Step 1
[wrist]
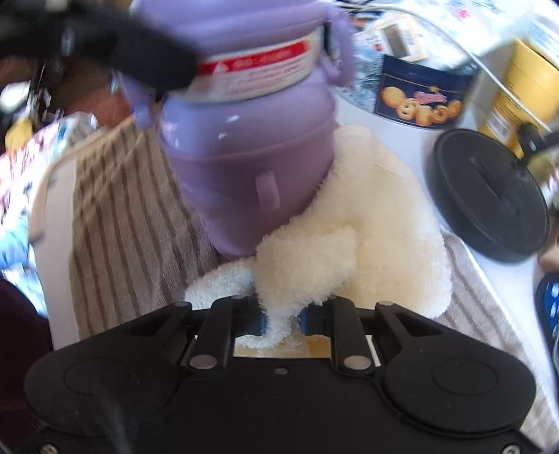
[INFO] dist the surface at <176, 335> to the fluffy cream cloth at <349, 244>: 8 centimeters
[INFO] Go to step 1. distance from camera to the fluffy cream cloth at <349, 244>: 11 centimeters
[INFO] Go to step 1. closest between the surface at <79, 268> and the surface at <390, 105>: The surface at <79, 268>
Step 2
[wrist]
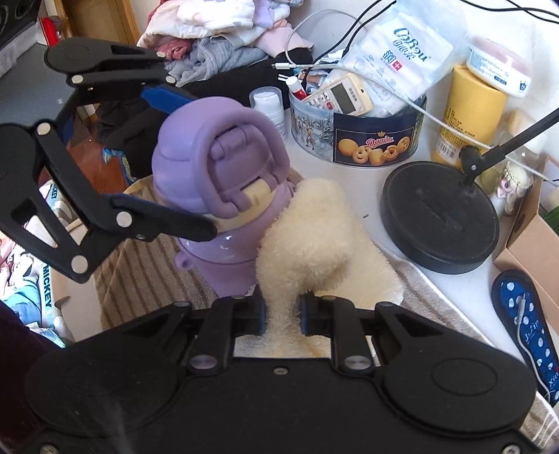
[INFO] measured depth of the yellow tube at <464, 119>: 25 centimeters
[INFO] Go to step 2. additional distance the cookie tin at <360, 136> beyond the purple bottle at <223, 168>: 20 centimeters
